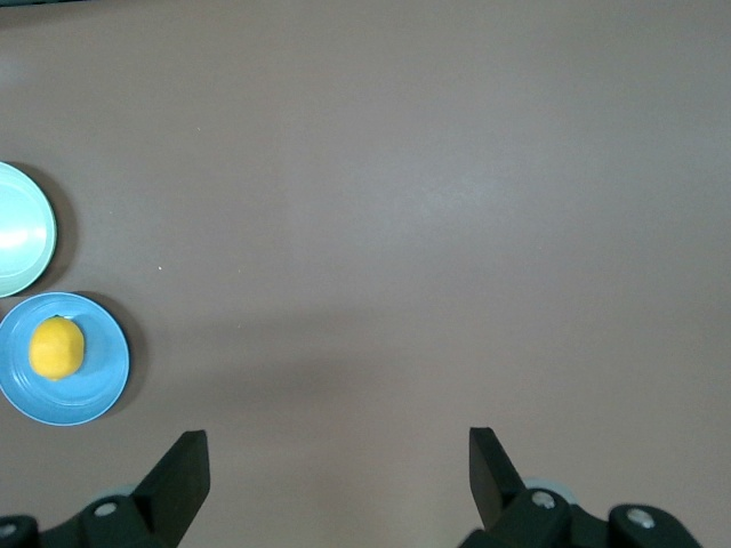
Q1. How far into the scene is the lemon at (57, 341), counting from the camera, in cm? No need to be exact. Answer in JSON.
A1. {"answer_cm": 60}

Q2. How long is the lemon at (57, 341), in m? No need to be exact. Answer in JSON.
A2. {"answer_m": 0.09}

